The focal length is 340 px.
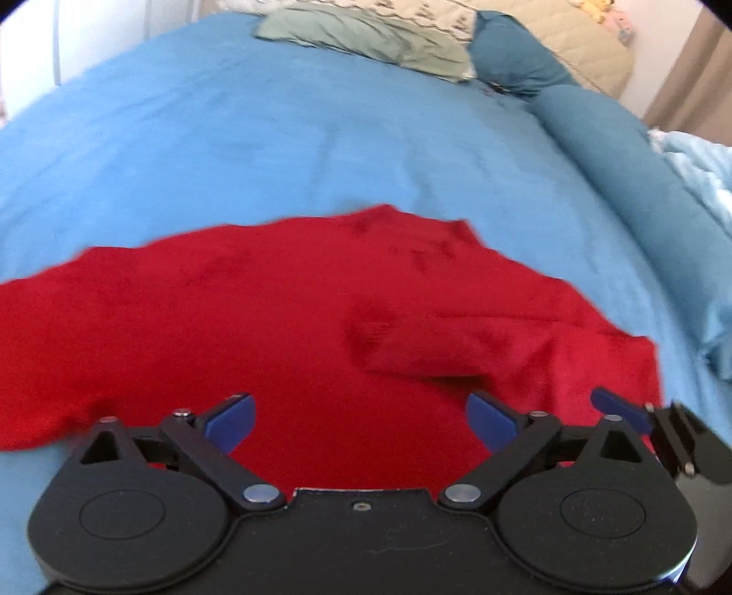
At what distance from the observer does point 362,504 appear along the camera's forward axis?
6.0 centimetres

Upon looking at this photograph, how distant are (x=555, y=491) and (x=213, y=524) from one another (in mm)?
67

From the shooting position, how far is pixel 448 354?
0.716 feet

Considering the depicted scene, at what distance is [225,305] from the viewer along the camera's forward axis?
0.196 m

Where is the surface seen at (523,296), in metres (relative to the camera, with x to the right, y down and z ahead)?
(0.142, -0.023, 0.283)

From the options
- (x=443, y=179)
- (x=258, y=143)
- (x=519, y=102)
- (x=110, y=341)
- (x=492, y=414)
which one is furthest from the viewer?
(x=519, y=102)

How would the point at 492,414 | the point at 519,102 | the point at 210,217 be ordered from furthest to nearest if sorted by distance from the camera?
the point at 519,102 → the point at 210,217 → the point at 492,414

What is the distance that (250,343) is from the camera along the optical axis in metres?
0.189

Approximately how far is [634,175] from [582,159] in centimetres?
16.8

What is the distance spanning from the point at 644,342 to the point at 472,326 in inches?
10.18

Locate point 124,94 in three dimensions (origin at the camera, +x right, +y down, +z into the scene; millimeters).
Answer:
(-356, -334, 323)

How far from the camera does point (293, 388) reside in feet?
0.601

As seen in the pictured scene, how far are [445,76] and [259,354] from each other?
3.124 feet

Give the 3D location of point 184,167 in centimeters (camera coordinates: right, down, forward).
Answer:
(-17.2, -14.7, 26.8)

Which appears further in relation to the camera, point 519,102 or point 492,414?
point 519,102

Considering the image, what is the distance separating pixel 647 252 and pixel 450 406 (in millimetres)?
568

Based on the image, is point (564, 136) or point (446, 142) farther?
point (564, 136)

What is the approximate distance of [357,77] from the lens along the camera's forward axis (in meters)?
0.563

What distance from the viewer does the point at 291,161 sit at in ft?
1.034

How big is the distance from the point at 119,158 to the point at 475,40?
1.245 metres

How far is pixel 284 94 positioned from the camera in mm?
422

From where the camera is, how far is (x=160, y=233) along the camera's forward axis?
21.8 cm
